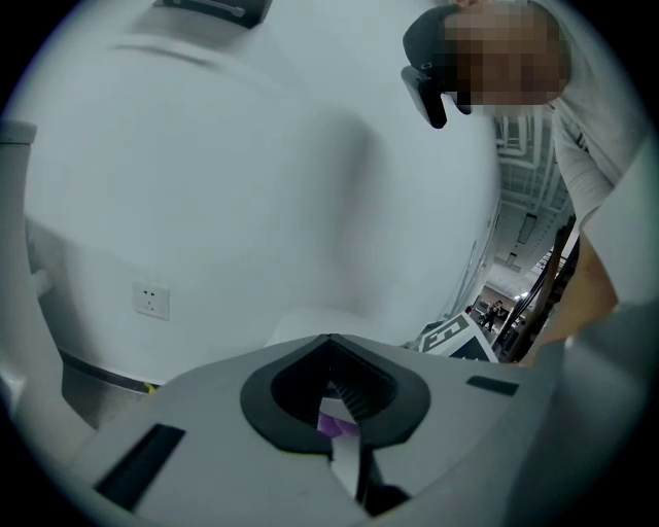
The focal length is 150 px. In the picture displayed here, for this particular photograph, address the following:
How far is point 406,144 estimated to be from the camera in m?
0.38

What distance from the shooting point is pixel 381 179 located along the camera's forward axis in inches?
15.12

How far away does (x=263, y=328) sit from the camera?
1.229 ft

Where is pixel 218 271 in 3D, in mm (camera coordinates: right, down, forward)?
(-221, 19, 271)

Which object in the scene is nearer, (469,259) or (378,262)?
(378,262)

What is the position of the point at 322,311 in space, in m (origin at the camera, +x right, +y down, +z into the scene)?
(-0.022, 0.151, 0.458)

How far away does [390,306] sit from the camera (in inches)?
26.46

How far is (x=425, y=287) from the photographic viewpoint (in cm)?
81.3

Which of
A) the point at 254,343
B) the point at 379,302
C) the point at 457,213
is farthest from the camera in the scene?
the point at 457,213

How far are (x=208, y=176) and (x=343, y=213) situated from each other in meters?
0.29

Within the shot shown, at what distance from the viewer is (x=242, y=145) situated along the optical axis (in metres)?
0.21

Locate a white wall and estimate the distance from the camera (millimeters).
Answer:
[257, 185], 254 millimeters

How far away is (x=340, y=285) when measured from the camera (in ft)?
1.50

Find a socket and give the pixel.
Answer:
(152,302)

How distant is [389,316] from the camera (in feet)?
2.32

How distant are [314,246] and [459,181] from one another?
2.748 feet

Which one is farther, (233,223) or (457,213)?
(457,213)

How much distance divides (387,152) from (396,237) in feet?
0.88

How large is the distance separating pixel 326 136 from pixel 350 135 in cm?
6.3
